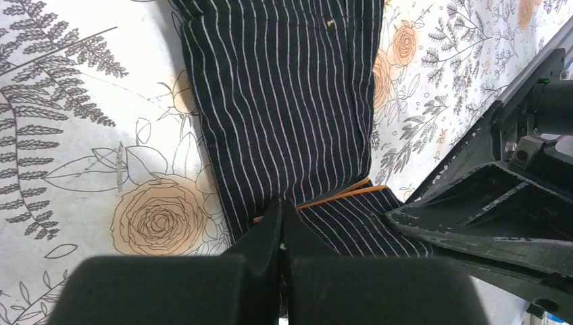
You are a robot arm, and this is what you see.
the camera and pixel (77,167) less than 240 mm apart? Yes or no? yes
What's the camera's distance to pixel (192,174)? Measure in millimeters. 129 mm
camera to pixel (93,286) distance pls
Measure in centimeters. 3.2 cm
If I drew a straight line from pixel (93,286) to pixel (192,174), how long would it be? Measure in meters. 0.100 m
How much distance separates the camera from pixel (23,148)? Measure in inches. 3.7 in
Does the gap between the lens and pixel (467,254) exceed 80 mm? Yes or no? yes
